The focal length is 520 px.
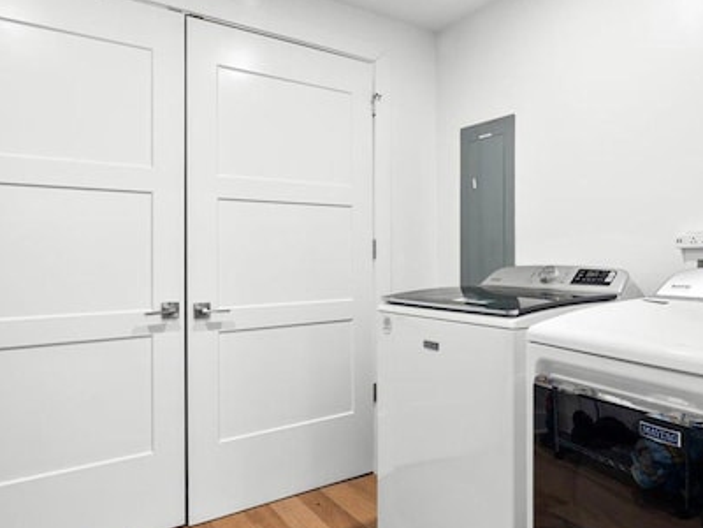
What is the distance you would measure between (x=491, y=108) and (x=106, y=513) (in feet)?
7.93

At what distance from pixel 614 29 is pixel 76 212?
2.19 metres

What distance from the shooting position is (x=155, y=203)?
2.24 metres

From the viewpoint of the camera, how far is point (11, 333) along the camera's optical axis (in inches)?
80.0

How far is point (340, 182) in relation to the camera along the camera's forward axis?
264cm

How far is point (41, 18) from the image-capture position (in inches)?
80.7

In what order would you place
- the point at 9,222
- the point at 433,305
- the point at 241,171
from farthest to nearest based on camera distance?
the point at 241,171 > the point at 9,222 > the point at 433,305

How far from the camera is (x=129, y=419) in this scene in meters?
2.22

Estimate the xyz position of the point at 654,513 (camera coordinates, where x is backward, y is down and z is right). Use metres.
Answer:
(-0.98, 0.50, 0.61)

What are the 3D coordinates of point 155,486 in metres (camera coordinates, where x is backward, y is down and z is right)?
(-2.27, 0.91, -0.78)

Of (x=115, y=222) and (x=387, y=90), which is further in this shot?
(x=387, y=90)

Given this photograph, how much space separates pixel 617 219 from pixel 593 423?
1084 millimetres

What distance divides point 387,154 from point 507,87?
2.30 ft

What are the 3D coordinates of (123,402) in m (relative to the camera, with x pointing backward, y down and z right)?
(-2.22, 0.55, -0.89)

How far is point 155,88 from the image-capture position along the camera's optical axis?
2237 millimetres

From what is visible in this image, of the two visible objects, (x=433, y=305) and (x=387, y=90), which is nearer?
(x=433, y=305)

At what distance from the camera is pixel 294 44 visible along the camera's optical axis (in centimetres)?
252

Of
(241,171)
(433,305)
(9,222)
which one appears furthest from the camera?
(241,171)

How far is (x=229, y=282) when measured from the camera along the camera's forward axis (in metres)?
2.40

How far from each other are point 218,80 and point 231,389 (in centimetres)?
136

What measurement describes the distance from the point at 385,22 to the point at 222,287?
162cm

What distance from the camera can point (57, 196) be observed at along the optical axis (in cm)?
209

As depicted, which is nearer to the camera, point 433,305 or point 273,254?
point 433,305
